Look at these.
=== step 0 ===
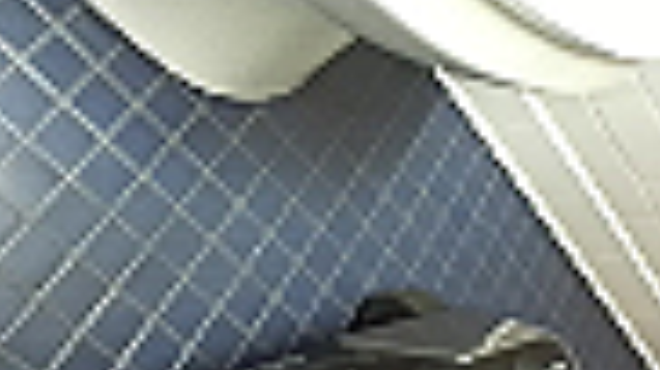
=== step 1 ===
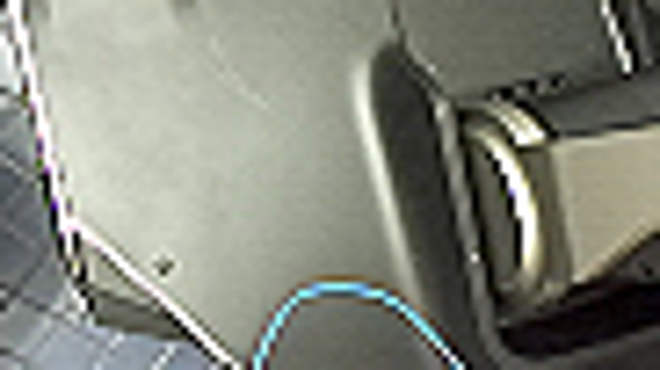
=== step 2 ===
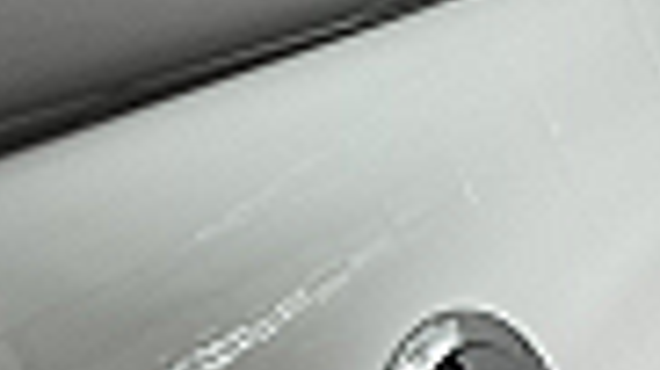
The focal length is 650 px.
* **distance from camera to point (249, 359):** 11 centimetres
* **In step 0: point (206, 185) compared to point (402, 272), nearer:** point (206, 185)
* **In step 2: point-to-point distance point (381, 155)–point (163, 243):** 6 centimetres
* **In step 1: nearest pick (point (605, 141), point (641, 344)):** point (605, 141)
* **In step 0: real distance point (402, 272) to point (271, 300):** 21 centimetres
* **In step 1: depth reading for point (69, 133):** 37 centimetres
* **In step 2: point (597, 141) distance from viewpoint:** 21 centimetres
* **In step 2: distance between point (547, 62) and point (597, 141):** 3 centimetres
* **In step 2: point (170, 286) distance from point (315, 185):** 4 centimetres
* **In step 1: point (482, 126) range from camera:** 37 centimetres
